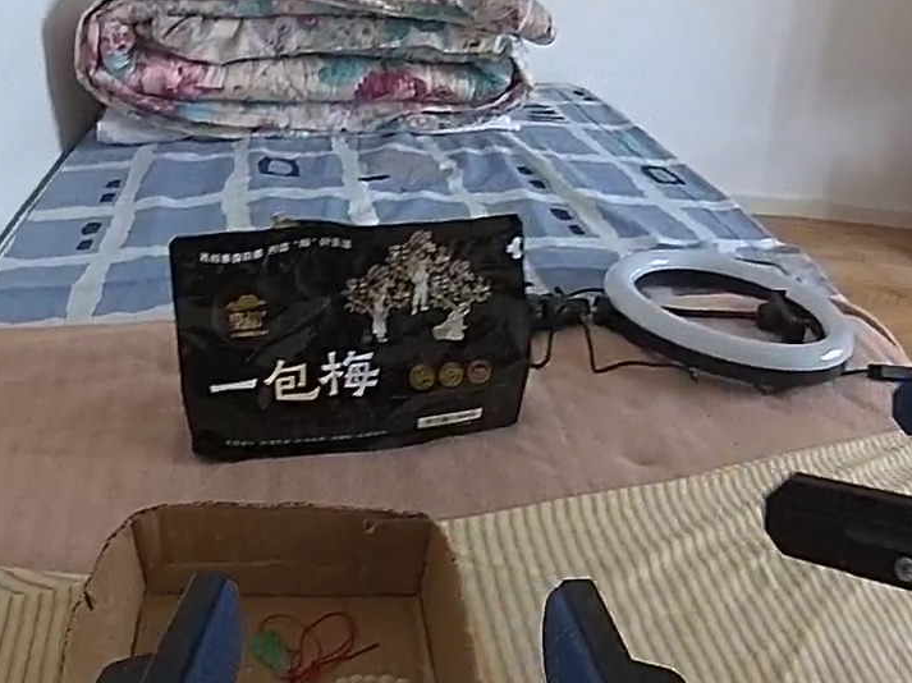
Along the image's vertical axis, the black snack bag at pixel (x=315, y=335) is displaced from the cardboard box at pixel (x=301, y=560) in this direction: up.
To sit at the horizontal centre of the frame, the black snack bag at pixel (x=315, y=335) should move right.
